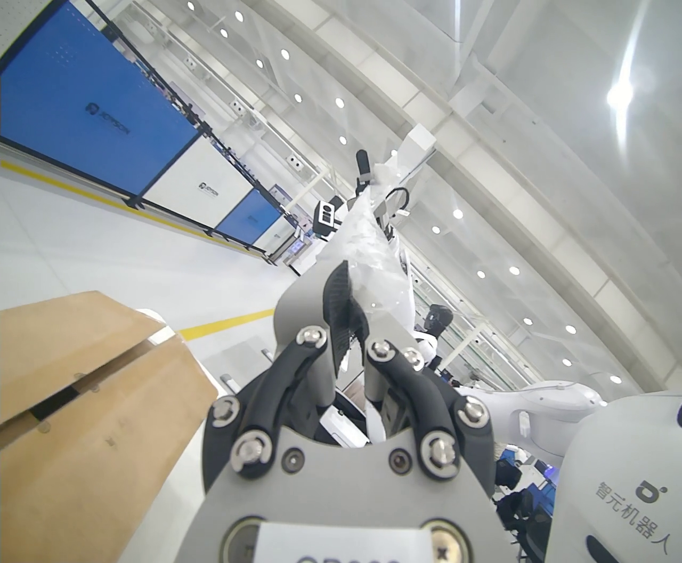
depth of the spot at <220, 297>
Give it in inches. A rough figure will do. 105
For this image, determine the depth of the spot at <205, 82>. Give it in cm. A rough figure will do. 579
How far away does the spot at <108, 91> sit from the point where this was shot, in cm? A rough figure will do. 169
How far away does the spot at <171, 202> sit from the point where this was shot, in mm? 2943
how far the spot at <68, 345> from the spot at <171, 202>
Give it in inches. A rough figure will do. 134
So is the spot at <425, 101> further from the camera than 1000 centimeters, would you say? no
